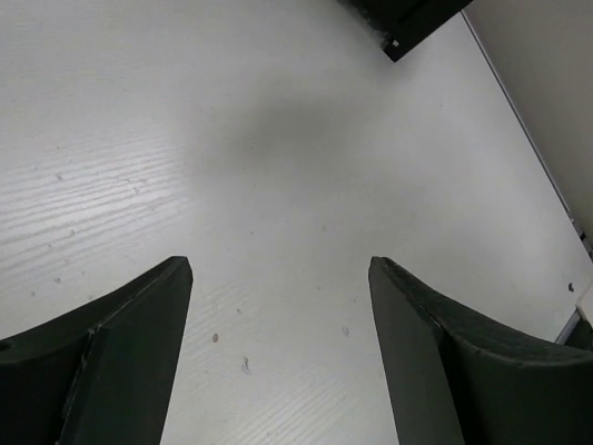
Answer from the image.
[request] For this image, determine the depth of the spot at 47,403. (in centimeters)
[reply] ~6.5 cm
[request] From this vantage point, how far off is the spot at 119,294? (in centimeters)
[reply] ~10.7 cm
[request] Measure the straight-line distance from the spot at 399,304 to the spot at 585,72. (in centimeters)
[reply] ~68.7 cm
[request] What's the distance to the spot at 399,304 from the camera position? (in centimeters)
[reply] ~10.7 cm
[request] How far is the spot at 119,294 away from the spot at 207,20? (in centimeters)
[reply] ~31.2 cm
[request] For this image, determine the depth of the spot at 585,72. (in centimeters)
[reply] ~62.0 cm
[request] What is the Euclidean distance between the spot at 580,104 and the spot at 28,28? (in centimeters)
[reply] ~69.8 cm
